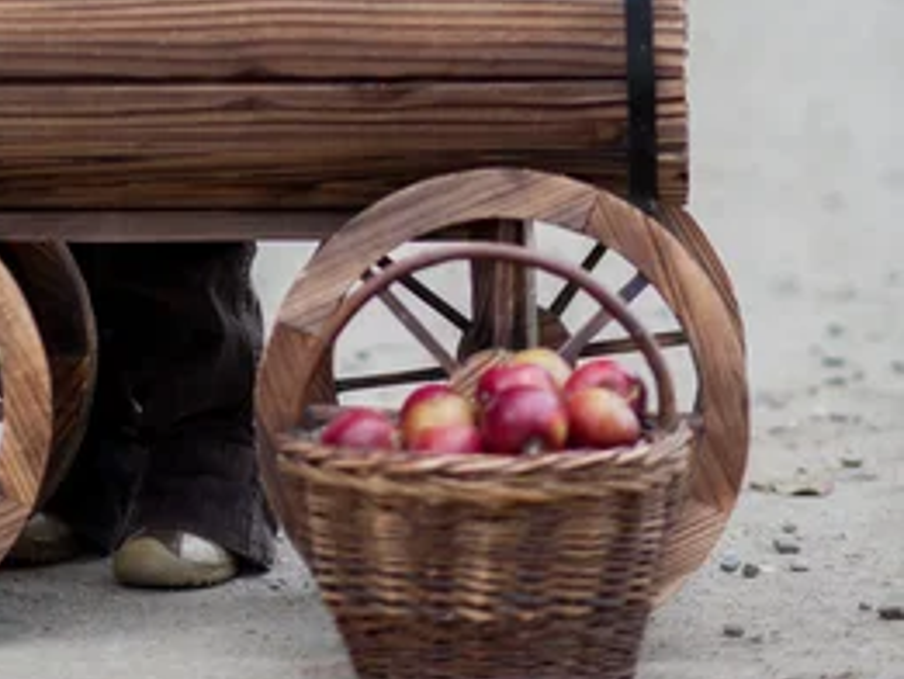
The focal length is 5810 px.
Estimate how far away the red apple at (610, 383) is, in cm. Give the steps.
Endpoints: (566, 380), (647, 401)
Physical span: about 9.1 cm
Span in the image = sqrt((647 - 566)^2 + (401 - 380)^2) = 84 px
Distance from the camera = focal length * physical span / span in the image = 5810 * 9.1 / 84 = 629.4 cm
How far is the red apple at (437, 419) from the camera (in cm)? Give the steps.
Endpoints: (398, 421), (475, 421)
Physical span: about 8.3 cm
Span in the image = 475 - 398 = 77 px
Distance from the camera = focal length * physical span / span in the image = 5810 * 8.3 / 77 = 626.3 cm
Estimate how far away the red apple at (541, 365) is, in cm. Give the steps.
Endpoints: (516, 353), (566, 383)
Physical span: about 6.5 cm
Span in the image = sqrt((566 - 516)^2 + (383 - 353)^2) = 58 px
Distance from the camera = focal length * physical span / span in the image = 5810 * 6.5 / 58 = 651.1 cm
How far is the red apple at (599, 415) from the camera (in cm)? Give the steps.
Endpoints: (566, 420), (640, 420)
Physical span: about 8.1 cm
Span in the image = 640 - 566 = 74 px
Distance from the camera = focal length * physical span / span in the image = 5810 * 8.1 / 74 = 636.0 cm
